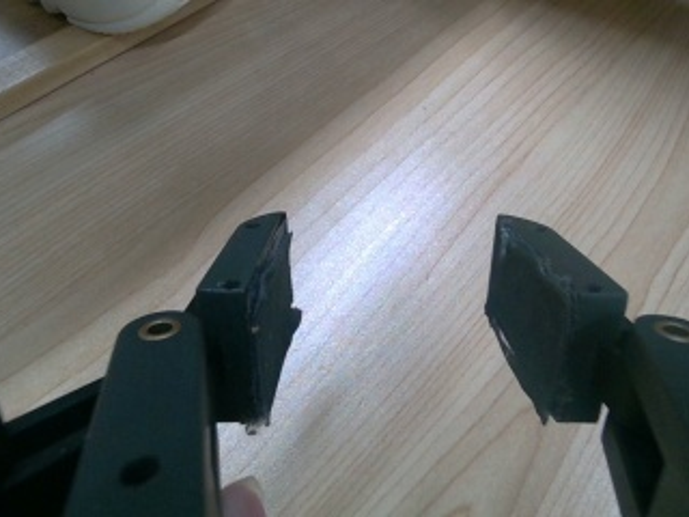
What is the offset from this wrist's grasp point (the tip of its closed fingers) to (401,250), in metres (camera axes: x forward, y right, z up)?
(0.060, 0.007, 0.005)

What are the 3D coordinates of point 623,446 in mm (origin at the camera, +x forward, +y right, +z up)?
(69, 43, -29)

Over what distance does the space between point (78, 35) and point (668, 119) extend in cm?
26.9

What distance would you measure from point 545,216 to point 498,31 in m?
0.113

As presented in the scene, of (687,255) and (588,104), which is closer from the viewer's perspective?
(687,255)

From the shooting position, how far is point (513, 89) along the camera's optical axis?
21.4 centimetres

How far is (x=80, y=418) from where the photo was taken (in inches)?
2.80

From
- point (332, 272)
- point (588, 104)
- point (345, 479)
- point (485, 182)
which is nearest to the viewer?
point (345, 479)

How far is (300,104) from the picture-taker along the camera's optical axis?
0.206 m

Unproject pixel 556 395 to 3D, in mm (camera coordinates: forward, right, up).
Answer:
(82, 38, -24)

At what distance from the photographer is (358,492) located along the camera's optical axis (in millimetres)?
133

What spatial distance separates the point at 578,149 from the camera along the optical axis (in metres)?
0.197

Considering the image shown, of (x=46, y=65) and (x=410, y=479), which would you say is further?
(x=46, y=65)

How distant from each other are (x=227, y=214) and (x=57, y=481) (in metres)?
0.122

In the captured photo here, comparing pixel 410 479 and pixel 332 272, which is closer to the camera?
pixel 410 479

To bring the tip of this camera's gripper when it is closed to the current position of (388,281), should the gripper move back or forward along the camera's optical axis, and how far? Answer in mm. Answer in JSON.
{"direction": "forward", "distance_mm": 54}

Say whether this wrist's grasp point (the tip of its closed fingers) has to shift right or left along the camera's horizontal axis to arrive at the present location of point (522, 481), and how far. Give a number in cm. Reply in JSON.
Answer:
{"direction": "right", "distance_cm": 3.8}

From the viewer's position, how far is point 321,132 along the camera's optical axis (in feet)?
0.650

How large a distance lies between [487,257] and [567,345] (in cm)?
9.5

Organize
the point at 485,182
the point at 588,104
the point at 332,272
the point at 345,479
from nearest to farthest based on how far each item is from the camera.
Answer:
the point at 345,479
the point at 332,272
the point at 485,182
the point at 588,104

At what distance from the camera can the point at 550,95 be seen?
8.36 inches

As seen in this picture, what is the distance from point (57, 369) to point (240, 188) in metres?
0.086

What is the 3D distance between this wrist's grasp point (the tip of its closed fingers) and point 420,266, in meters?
0.058

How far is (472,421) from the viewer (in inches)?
5.60

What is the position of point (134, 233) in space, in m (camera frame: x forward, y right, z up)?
(0.172, -0.076, 0.009)

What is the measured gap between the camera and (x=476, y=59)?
224 millimetres

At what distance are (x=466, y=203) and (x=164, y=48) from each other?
6.20 inches
